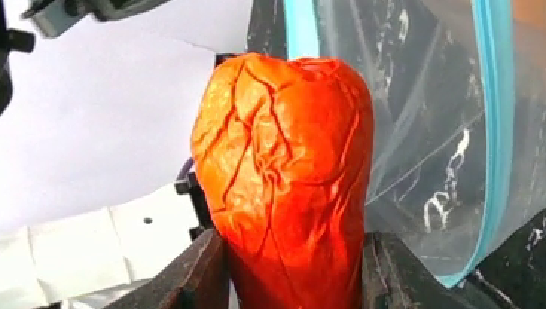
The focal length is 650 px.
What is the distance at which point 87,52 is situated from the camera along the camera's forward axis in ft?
2.493

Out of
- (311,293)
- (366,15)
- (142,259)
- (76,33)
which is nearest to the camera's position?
(311,293)

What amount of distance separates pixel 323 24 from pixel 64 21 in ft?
0.284

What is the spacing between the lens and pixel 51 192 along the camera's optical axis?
2.690 feet

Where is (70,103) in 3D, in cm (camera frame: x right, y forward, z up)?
(-23.4, 77.8, 6.0)

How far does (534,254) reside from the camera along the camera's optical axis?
401 mm

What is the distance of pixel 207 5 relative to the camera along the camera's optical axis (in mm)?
777

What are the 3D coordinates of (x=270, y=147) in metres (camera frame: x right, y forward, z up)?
(0.000, 0.124, 0.001)

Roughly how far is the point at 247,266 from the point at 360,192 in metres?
0.027

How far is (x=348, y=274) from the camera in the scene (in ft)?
0.425

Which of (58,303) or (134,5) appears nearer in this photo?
(134,5)

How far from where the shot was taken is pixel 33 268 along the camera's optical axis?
1.587 feet

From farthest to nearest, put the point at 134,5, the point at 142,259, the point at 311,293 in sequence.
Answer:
the point at 142,259 > the point at 134,5 > the point at 311,293

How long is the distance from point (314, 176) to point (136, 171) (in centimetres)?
76.4

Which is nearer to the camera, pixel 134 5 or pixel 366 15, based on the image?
pixel 366 15

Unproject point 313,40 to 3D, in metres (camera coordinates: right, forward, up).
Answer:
(0.012, 0.188, 0.033)

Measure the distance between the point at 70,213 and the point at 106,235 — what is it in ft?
1.205

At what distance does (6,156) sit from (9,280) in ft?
1.079

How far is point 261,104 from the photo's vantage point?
12.5 centimetres

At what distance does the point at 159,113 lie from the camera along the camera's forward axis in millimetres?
843

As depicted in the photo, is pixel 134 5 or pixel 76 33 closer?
pixel 134 5

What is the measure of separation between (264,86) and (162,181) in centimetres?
78.2

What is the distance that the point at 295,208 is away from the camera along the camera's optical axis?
12.4 centimetres
